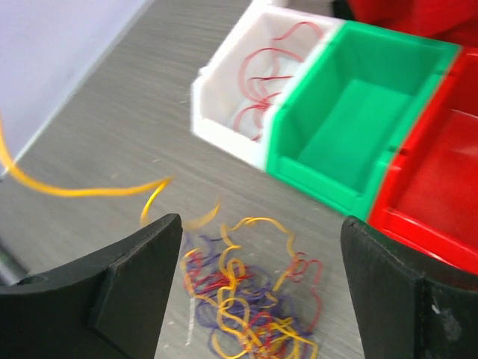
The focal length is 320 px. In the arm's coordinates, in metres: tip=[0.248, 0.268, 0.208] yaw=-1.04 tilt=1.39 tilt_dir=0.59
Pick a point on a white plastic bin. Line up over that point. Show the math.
White plastic bin: at (212, 112)
Where the gripper would land: (322, 295)
Error right in the picture: about -0.113 m
Error up in the picture: about 0.222 m
Picture right, in the arm's axes = (cos(yaw), sin(yaw)) = (cos(-1.04), sin(-1.04)) = (0.506, -0.862)
Picture up, in the arm's axes = (-sin(yaw), cos(yaw)) = (0.862, 0.506)
Move = error right * picture right + error up * picture up = -0.113 * (0.506, -0.862) + 0.222 * (0.862, 0.506) = (0.134, 0.210) m
Target = tip + move = (0.248, 0.268) + (0.134, 0.210) = (0.382, 0.478) m
Distance to move = sqrt(0.134^2 + 0.210^2) = 0.249 m
Lined up to begin with (within 0.02 m)? 0.249 >= 0.02, so no
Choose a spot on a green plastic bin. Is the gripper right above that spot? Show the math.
Green plastic bin: at (346, 116)
Where the gripper would land: (322, 295)
Error right in the picture: about 0.049 m
Error up in the picture: about 0.200 m
Picture right, in the arm's axes = (cos(yaw), sin(yaw)) = (cos(-1.04), sin(-1.04)) = (0.506, -0.862)
Picture up, in the arm's axes = (-sin(yaw), cos(yaw)) = (0.862, 0.506)
Move = error right * picture right + error up * picture up = 0.049 * (0.506, -0.862) + 0.200 * (0.862, 0.506) = (0.197, 0.059) m
Target = tip + move = (0.248, 0.268) + (0.197, 0.059) = (0.445, 0.327) m
Distance to move = sqrt(0.197^2 + 0.059^2) = 0.206 m
Lined up (within 0.02 m)? 0.206 >= 0.02, so no
